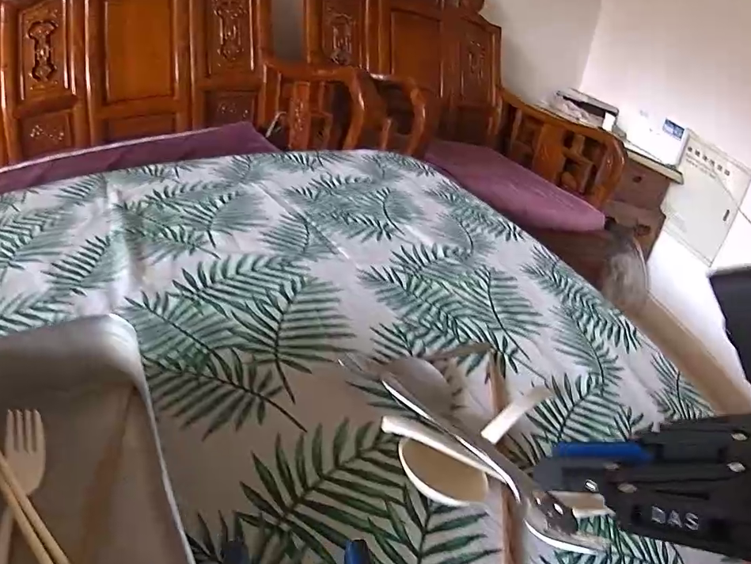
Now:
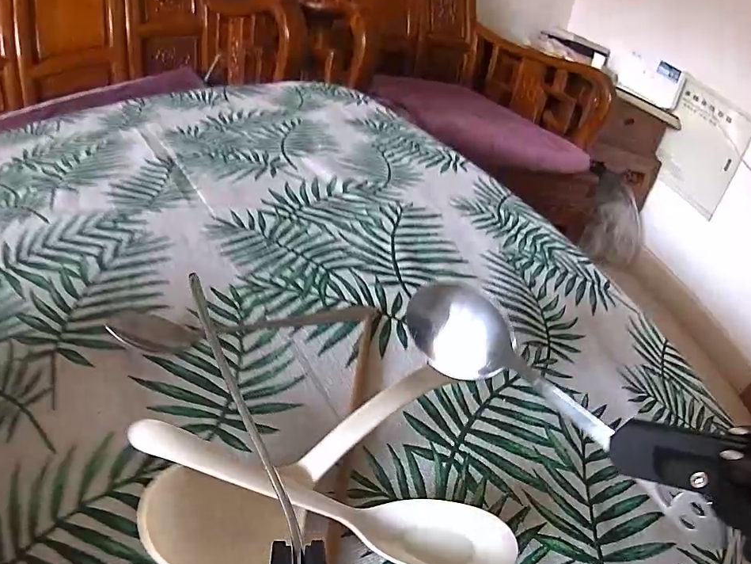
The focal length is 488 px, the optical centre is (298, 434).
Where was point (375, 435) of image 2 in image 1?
[514, 427]
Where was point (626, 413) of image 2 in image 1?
[656, 419]
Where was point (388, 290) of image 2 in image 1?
[497, 333]
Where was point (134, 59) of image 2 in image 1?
[197, 110]
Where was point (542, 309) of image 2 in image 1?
[594, 349]
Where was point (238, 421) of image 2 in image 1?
[430, 415]
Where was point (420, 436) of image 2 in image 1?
[538, 429]
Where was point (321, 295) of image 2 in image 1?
[456, 335]
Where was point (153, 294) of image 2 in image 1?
[339, 325]
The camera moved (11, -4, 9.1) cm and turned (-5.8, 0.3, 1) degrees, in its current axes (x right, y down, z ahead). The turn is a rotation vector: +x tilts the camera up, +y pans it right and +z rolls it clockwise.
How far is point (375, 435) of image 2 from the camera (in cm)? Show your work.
Match in image 1: (514, 427)
Lens distortion: too large to triangulate
Depth by eye ≈ 21.8 cm
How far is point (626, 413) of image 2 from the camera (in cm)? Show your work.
Match in image 1: (656, 419)
Lens distortion: too large to triangulate
Depth by eye ≈ 24.4 cm
